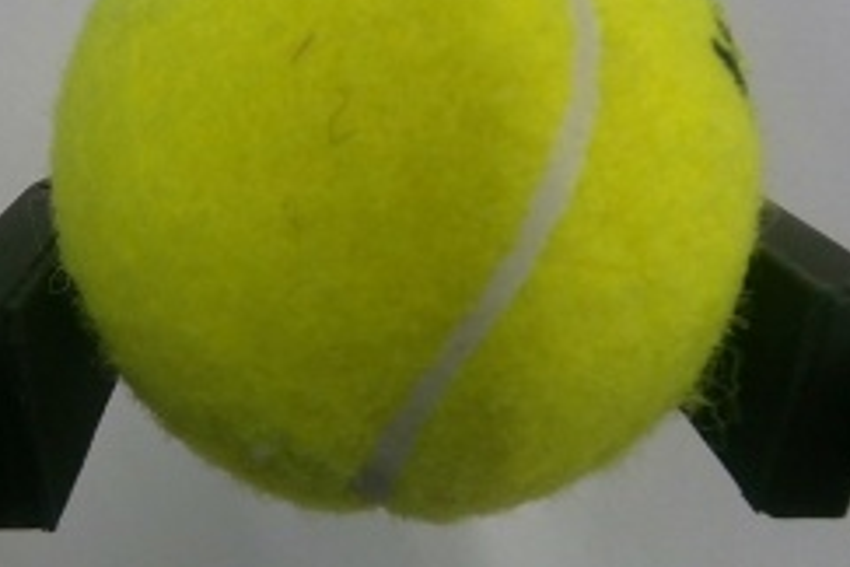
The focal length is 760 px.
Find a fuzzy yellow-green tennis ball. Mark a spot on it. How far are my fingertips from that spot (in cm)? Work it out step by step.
Where the fingertips would meet: at (384, 271), depth: about 11.2 cm
Fuzzy yellow-green tennis ball: at (404, 148), depth: about 5.5 cm
Forward = object depth - fingertip depth = 5.5 - 11.2 = -5.7 cm
Right of the fingertips: about -0.3 cm
Down from the fingertips: about -1.2 cm
Distance = sqrt(forward^2 + right^2 + down^2) = sqrt((-5.7)^2 + (-0.3)^2 + (-1.2)^2) = 5.8 cm
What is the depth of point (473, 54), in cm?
5.5
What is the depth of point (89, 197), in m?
0.064
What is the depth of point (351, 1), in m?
0.057
